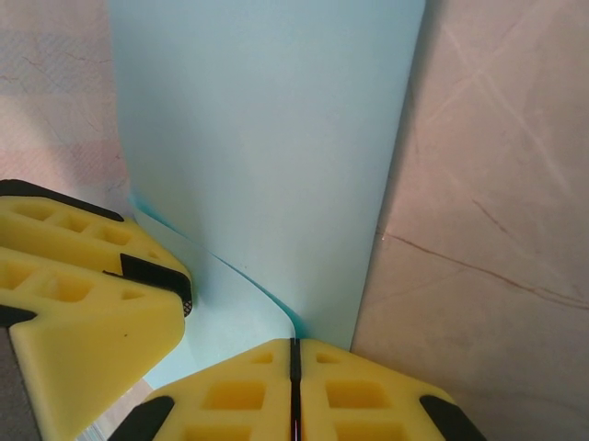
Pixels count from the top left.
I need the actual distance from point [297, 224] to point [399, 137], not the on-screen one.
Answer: 3.1 centimeters
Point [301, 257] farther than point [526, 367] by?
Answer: 2.6 centimeters
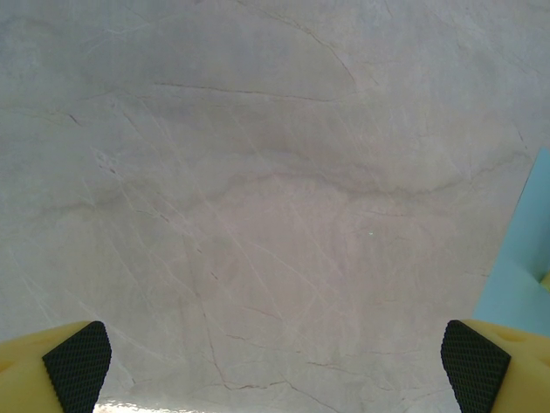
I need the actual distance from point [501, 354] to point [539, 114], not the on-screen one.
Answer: 29.3 centimeters
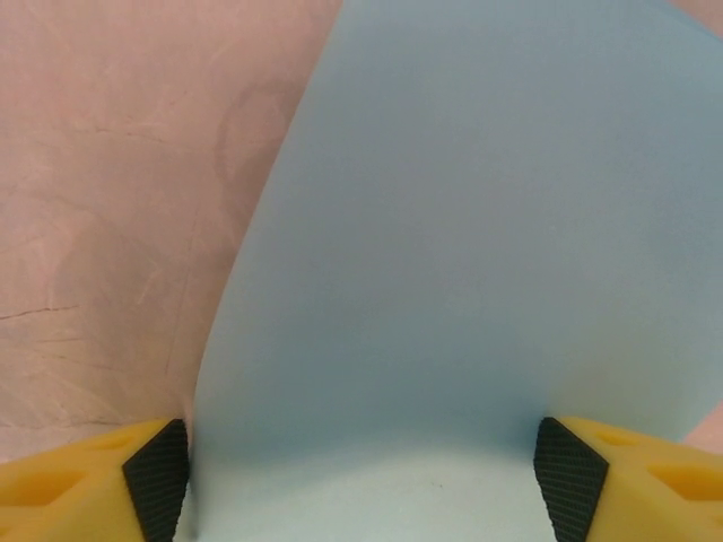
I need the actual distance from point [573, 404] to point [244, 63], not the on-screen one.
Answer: 9.0 centimeters
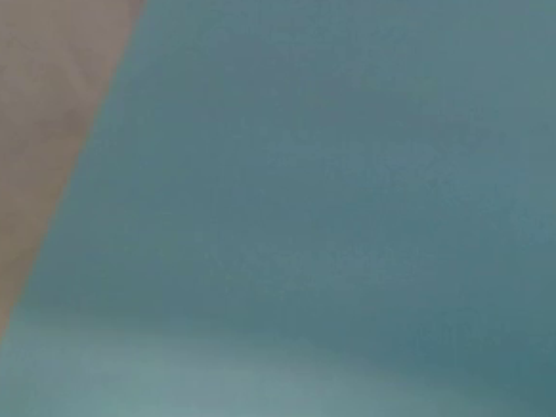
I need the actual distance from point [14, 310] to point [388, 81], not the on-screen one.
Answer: 5.4 centimeters
